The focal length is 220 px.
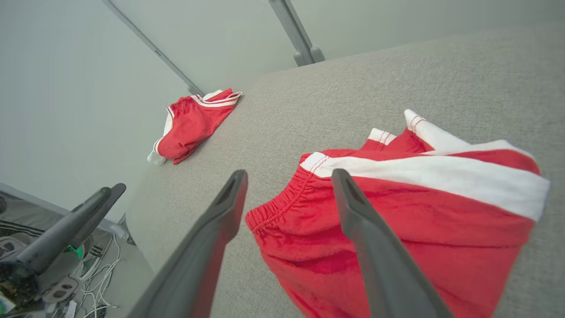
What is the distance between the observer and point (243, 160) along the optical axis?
332 millimetres

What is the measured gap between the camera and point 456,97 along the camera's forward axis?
208 mm

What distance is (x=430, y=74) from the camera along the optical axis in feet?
0.790

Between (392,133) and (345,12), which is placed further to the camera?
(345,12)

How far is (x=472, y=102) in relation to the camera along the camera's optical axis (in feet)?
0.642

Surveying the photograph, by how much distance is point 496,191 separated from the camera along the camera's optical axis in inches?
4.58

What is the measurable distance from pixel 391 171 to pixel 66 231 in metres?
0.261

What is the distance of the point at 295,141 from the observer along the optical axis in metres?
0.290

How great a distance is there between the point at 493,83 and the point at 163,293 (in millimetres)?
288

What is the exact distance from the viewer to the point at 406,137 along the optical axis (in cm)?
19.5

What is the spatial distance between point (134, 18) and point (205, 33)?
46.6cm

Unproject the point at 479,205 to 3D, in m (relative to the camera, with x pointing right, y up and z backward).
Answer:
(0.110, -0.027, -0.119)

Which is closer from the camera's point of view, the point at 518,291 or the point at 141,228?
the point at 518,291

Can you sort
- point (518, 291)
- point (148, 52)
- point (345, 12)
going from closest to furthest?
point (518, 291) < point (345, 12) < point (148, 52)

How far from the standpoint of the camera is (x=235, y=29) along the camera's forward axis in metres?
0.821

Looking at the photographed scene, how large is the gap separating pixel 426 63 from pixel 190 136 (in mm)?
402

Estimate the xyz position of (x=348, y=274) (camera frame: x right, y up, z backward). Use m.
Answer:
(0.042, -0.075, -0.139)
